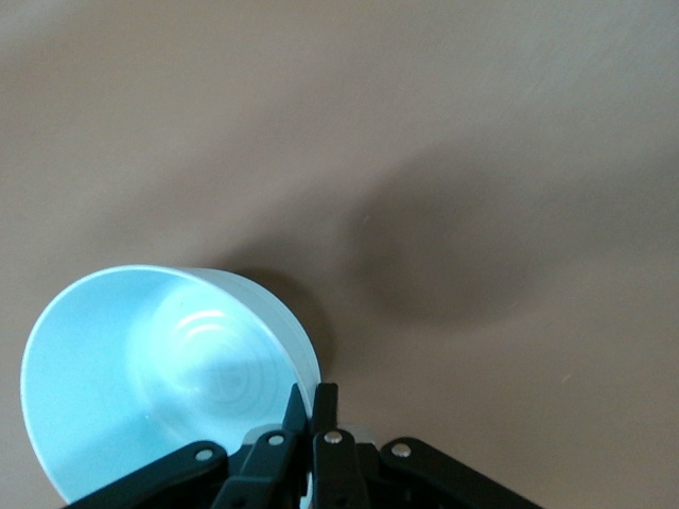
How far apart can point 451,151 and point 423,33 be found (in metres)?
0.073

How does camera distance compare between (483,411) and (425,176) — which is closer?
(425,176)

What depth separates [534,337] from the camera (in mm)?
281

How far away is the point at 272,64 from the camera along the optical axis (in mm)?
277

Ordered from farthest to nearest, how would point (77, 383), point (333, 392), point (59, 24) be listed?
point (59, 24)
point (77, 383)
point (333, 392)

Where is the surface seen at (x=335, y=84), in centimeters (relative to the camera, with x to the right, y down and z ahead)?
(-0.4, -11.3, 26.9)

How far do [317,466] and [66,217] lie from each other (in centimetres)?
35.1

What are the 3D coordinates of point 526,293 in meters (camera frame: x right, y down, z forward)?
(0.124, 0.025, 0.274)

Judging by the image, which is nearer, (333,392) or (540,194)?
(333,392)

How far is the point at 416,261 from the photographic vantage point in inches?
11.31

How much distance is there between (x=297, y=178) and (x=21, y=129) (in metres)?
0.244

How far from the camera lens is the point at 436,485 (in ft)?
0.311

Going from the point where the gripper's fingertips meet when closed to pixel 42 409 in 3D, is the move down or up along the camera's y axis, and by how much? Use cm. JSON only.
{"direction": "down", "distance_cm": 2.0}

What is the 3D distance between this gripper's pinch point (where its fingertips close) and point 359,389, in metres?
0.174

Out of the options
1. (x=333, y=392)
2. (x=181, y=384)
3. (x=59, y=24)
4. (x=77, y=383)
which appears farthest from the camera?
(x=59, y=24)

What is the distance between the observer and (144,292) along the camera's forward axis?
21.0 cm

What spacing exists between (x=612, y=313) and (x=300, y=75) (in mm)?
257

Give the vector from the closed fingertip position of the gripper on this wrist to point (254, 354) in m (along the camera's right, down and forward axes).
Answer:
(-0.039, -0.004, 0.067)

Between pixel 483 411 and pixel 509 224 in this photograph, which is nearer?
pixel 509 224

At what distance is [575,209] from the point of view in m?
0.252

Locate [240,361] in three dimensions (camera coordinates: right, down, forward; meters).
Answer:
(-0.059, 0.061, 0.238)

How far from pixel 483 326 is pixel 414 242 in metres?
0.077

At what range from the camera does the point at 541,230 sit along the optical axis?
0.261 metres

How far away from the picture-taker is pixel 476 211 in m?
0.268

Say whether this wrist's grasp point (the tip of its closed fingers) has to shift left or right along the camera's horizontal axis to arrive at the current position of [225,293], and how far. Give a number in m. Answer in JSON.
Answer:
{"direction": "left", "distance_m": 0.042}

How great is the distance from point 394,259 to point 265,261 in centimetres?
9.9

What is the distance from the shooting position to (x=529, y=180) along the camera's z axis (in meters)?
0.254
